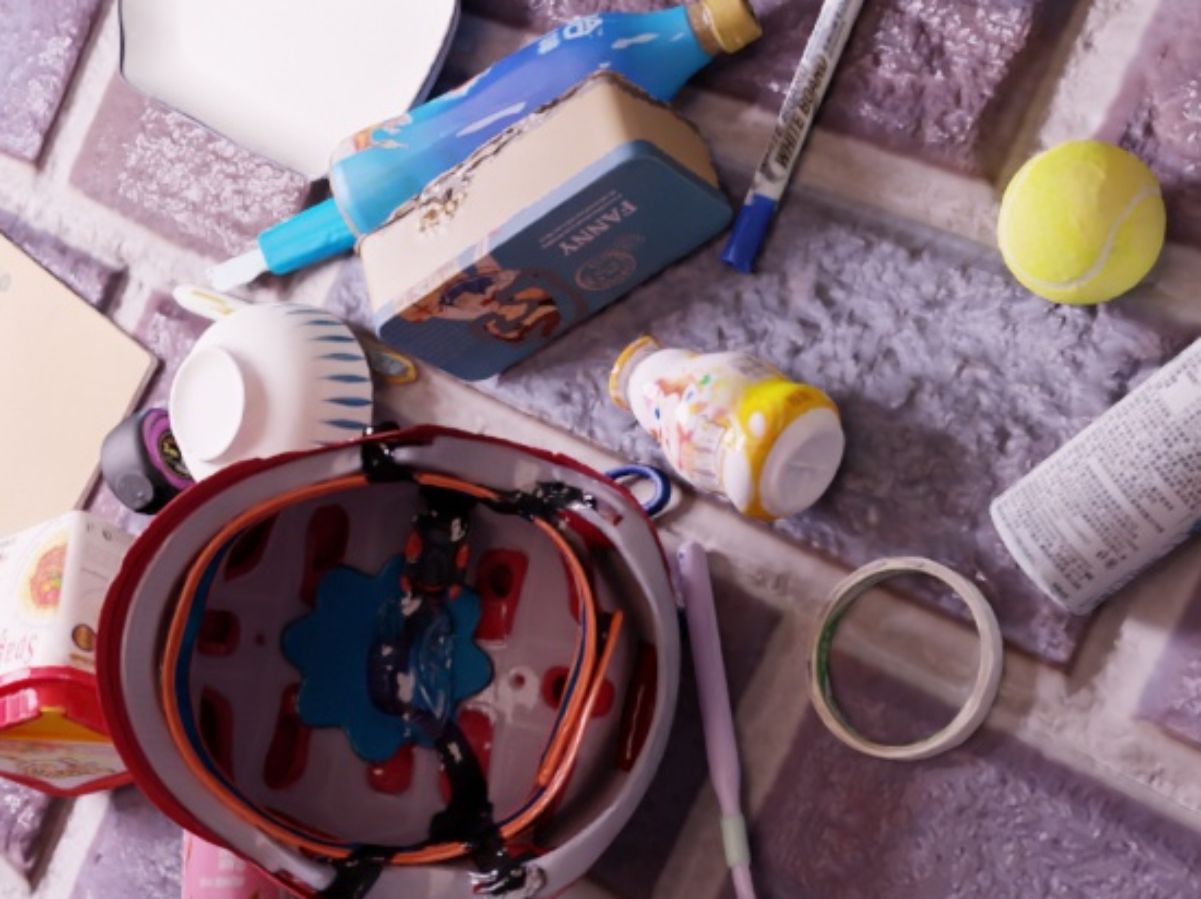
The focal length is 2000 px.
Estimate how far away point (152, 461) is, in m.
1.081
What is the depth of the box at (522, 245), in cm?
94.9
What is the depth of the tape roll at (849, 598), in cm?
84.6
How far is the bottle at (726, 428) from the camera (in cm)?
89.0
